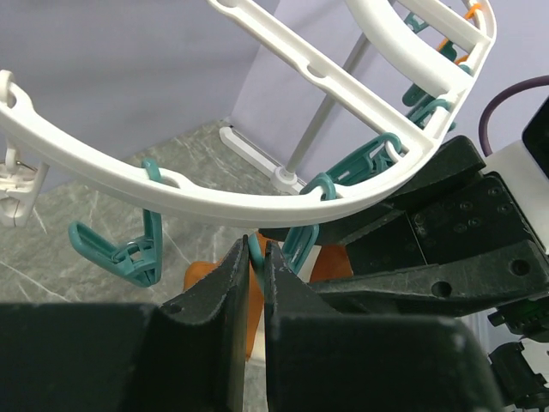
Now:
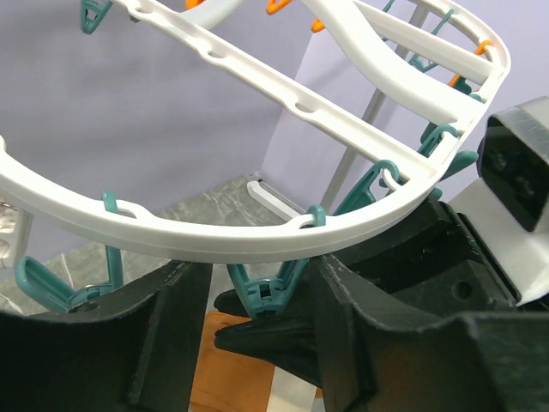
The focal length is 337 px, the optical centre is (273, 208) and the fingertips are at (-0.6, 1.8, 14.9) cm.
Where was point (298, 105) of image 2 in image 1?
[309, 68]
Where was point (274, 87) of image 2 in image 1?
[285, 45]
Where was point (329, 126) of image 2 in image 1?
[340, 93]
